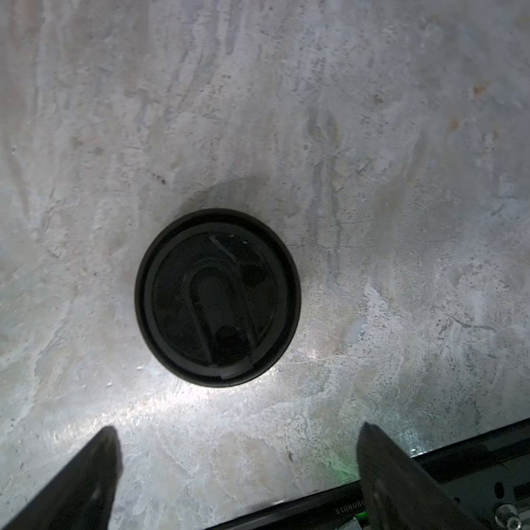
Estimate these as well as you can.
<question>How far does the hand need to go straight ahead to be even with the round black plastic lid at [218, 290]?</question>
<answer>Around 6.9 cm forward.</answer>
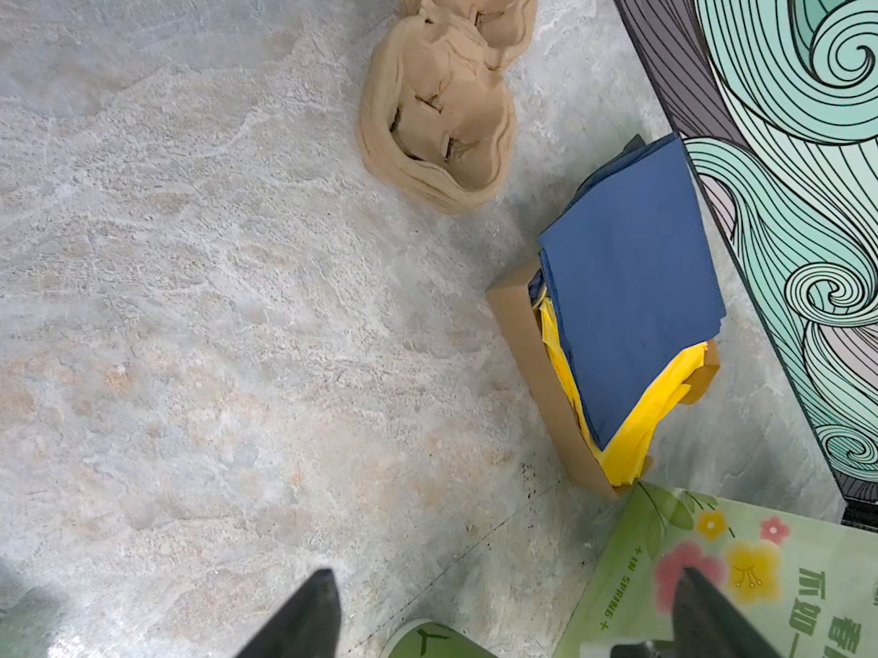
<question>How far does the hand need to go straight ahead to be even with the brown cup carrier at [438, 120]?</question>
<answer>Around 32.8 cm forward.</answer>
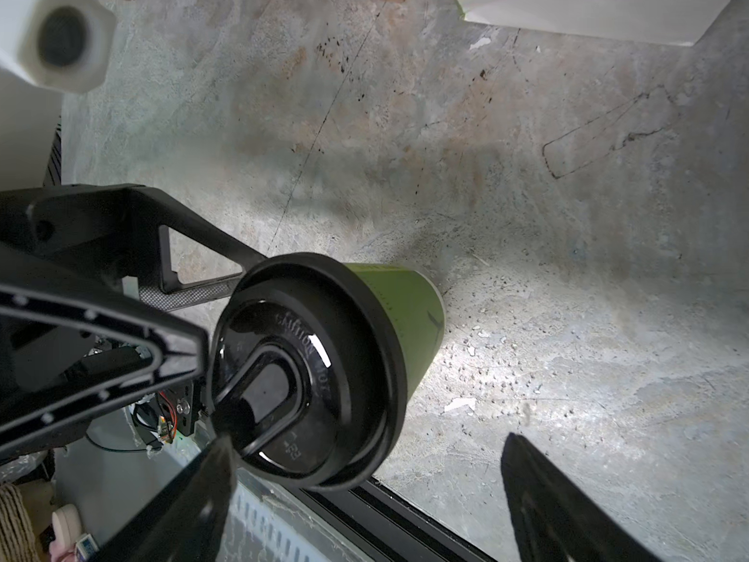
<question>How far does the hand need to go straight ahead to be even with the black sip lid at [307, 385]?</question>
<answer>Around 1.7 cm forward.</answer>
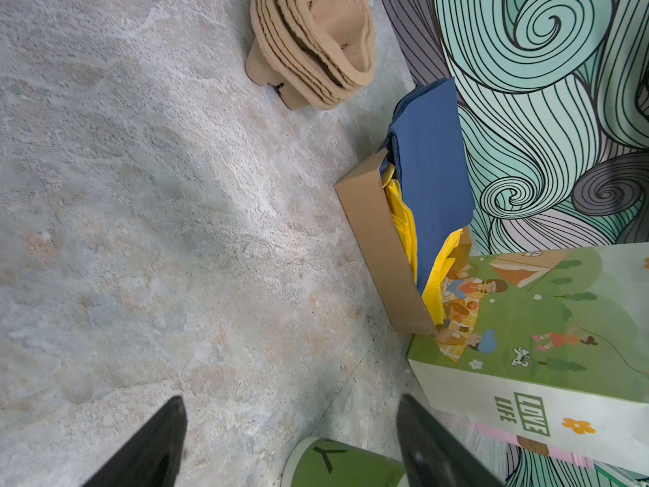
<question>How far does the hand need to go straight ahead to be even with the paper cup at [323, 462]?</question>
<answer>Around 5.7 cm forward.</answer>
